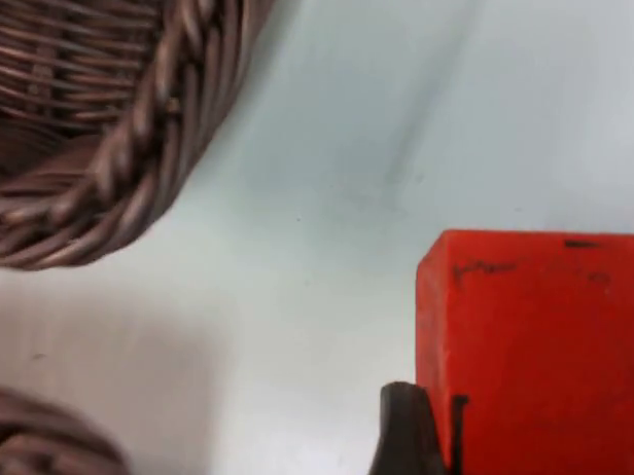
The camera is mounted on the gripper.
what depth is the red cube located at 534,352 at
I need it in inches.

3

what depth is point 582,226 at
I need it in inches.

7

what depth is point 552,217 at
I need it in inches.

8

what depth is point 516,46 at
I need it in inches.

8

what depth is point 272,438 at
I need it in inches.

8

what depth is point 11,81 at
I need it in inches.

7

